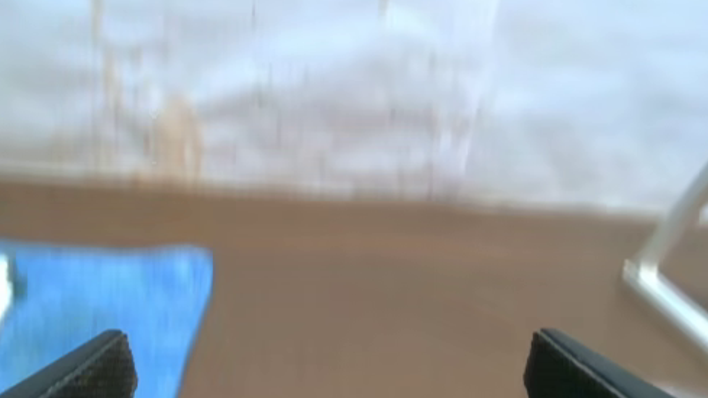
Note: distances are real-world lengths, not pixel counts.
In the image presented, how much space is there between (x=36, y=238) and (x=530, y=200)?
63.2 cm

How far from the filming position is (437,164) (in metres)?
0.660

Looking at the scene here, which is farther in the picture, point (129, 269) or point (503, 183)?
point (503, 183)

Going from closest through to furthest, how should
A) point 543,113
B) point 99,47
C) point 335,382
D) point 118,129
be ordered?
point 335,382 → point 99,47 → point 118,129 → point 543,113

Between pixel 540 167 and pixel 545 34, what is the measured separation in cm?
18.3

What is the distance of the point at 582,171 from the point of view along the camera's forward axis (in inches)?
27.49

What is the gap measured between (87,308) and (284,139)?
323mm

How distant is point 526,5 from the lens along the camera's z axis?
23.23 inches

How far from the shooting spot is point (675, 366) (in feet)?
1.393

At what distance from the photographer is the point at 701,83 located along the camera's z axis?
0.669 m

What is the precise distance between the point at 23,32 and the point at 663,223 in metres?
0.743

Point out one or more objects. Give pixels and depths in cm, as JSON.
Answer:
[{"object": "pale wall", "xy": [329, 54], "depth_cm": 57.8}]

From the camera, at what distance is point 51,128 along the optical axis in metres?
0.565

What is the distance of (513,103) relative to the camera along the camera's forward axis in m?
0.640

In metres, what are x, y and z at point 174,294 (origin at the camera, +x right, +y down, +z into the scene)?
(-0.158, 0.084, 0.403)

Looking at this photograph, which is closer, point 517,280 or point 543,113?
point 517,280

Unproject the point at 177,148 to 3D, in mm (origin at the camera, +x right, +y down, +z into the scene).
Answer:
(-232, -67, 598)

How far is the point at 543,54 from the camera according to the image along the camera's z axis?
0.619m
